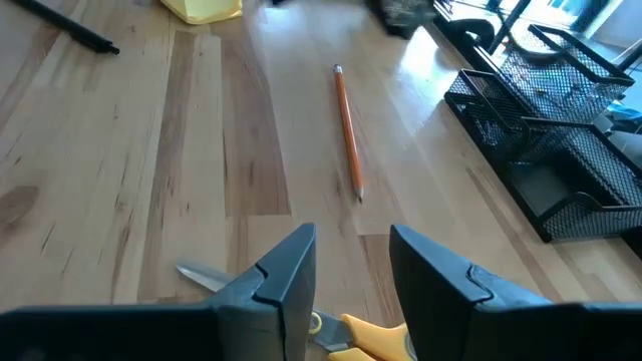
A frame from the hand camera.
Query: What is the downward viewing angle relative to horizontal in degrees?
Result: 46
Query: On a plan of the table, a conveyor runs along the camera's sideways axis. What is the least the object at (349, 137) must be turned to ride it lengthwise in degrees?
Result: 86
